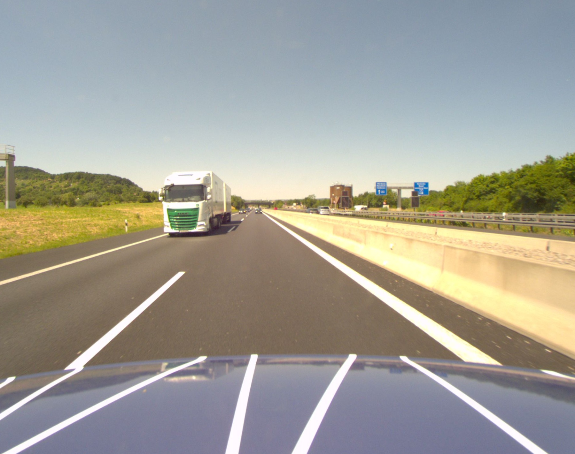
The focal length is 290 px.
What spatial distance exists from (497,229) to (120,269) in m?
29.1

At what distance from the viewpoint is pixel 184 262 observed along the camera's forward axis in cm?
886

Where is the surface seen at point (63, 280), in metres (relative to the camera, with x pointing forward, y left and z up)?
(6.67, 5.57, -1.34)

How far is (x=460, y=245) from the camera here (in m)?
8.06

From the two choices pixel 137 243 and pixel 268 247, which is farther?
pixel 137 243

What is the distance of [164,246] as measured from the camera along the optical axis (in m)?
12.8

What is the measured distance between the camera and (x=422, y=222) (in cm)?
3535

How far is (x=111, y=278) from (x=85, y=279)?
582 mm

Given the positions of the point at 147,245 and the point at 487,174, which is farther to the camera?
the point at 487,174

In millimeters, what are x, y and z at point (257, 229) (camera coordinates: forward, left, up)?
(21241, 2368, -182)

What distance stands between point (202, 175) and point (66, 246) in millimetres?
8095

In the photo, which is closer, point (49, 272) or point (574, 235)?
point (49, 272)

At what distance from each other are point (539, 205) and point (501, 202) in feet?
41.1

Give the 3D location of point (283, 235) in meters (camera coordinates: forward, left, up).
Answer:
(16.48, 0.40, -0.47)

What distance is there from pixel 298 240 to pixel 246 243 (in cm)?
250

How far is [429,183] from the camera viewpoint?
81.4 meters

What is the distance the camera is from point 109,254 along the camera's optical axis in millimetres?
10602

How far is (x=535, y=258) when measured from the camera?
6305 mm

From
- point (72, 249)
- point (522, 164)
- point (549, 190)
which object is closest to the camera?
point (72, 249)

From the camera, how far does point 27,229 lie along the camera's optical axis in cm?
1663

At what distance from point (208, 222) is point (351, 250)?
31.5 ft

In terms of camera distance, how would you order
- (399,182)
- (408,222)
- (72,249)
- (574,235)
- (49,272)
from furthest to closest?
(399,182) → (408,222) → (574,235) → (72,249) → (49,272)

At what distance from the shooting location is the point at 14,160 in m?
28.8
